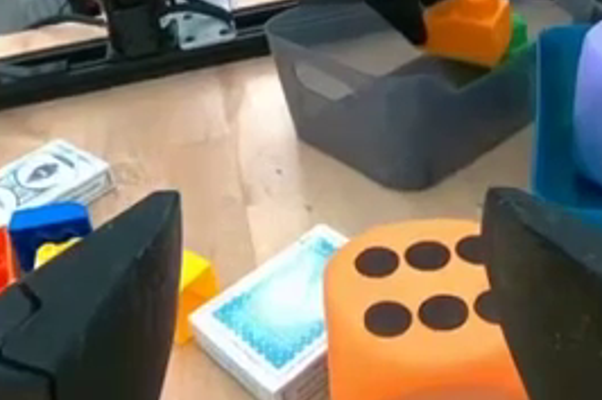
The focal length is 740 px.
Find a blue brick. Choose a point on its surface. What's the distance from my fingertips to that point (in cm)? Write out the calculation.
Where the fingertips would meet: pixel (331, 217), depth ≈ 10.9 cm
Blue brick: pixel (57, 222), depth ≈ 41.9 cm
Forward = object depth - fingertip depth = 41.9 - 10.9 = 31.0 cm
Right of the fingertips ≈ -12.6 cm
Down from the fingertips ≈ 5.6 cm
Distance = sqrt(forward^2 + right^2 + down^2) = sqrt(31.0^2 + (-12.6)^2 + 5.6^2) = 33.9 cm
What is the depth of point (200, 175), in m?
0.495
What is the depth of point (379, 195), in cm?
44.3
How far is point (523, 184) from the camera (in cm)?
42.9
